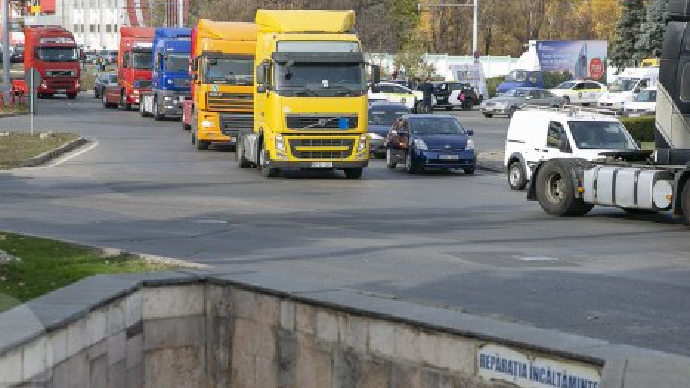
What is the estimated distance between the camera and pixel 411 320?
36.6ft

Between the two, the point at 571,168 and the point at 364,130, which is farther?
the point at 364,130

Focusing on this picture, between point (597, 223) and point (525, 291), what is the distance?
29.0ft

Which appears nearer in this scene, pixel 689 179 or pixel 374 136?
pixel 689 179

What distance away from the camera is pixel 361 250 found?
20.6 metres

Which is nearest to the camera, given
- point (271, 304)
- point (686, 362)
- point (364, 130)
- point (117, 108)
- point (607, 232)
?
point (686, 362)

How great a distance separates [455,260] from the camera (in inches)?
776

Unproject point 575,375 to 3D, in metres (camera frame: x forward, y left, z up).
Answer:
(9.97, -1.55, -1.23)

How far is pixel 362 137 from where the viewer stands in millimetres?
34078

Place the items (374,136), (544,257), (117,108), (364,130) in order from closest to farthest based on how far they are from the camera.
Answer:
(544,257) < (364,130) < (374,136) < (117,108)

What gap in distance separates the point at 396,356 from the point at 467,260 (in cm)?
846

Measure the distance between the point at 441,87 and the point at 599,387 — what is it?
6563 centimetres

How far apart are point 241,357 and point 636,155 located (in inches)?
587

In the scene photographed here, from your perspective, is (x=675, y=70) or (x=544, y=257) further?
(x=675, y=70)

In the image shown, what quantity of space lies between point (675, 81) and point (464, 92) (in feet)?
166

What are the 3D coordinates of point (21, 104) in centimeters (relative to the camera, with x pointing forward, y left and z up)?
(6982, 1520, 423)

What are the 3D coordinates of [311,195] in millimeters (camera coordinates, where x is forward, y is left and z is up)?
(30010, 688, -30)

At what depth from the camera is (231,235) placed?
2216 cm

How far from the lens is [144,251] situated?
19.7 metres

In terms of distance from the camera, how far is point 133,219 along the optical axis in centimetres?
2445

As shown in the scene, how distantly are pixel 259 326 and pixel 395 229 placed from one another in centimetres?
1102

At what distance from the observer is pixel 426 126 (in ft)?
125

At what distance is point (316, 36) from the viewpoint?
33.6 meters
